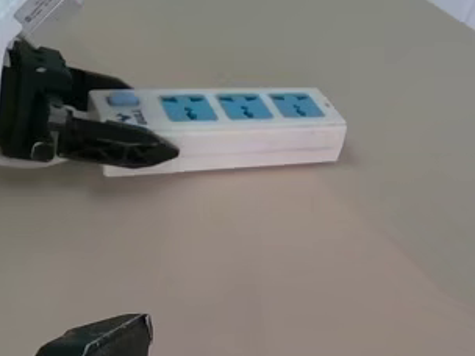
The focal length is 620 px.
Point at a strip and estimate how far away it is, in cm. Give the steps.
Location: (238, 124)
Edge pixels: (219, 89), (223, 169)
Apparent span = √((223 − 219)² + (169 − 89)²) = 80 px
Physical span ≈ 5.9 cm
Depth = focal length × physical span ÷ apparent span = 620 × 5.9 ÷ 80 = 45.7 cm
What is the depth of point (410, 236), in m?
0.442
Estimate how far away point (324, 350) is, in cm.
35.0
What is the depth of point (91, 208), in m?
0.380
